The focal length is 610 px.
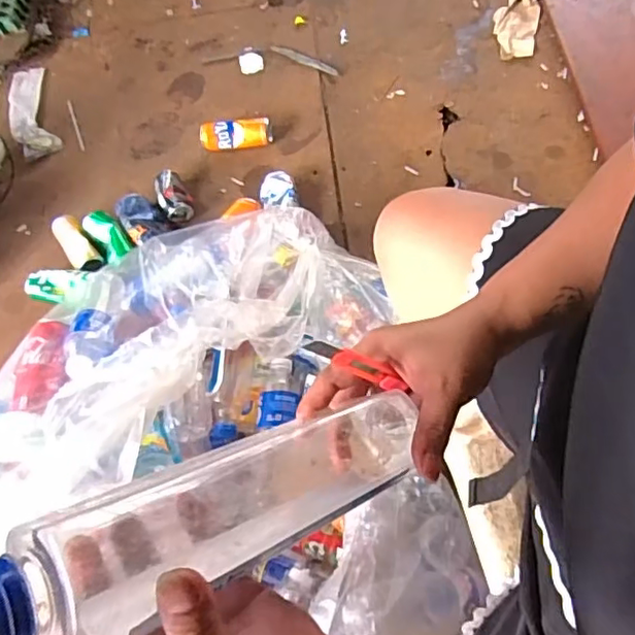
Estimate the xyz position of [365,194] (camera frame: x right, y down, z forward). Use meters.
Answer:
(0.097, -0.249, 1.198)

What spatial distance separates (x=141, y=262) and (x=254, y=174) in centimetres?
37.5

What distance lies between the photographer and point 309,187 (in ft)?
3.992

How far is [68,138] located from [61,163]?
0.219 ft

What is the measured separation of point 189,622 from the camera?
0.229 m

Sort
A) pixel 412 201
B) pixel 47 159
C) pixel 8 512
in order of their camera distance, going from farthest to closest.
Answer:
pixel 47 159, pixel 8 512, pixel 412 201

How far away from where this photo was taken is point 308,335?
0.906 m

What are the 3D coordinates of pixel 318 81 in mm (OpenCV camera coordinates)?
(1, -532, 1325)

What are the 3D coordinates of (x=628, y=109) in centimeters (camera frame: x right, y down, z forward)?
(62.5, -41.8, 116.9)

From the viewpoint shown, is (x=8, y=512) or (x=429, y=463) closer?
(x=429, y=463)

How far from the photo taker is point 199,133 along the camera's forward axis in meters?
1.290

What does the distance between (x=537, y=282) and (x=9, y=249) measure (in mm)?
1174

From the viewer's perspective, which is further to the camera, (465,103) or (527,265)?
(465,103)

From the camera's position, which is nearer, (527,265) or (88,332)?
(527,265)

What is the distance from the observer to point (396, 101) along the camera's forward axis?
1290mm

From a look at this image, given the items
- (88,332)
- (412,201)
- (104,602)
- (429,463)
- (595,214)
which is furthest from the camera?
(88,332)

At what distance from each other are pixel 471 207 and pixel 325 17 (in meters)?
1.047

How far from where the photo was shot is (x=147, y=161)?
4.244 feet

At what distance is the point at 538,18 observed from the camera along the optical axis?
129.4 cm

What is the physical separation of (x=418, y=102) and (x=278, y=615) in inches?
46.86

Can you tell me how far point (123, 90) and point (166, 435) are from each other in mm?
906

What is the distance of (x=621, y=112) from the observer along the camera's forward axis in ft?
3.844

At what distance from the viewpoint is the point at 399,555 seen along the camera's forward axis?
2.425 ft
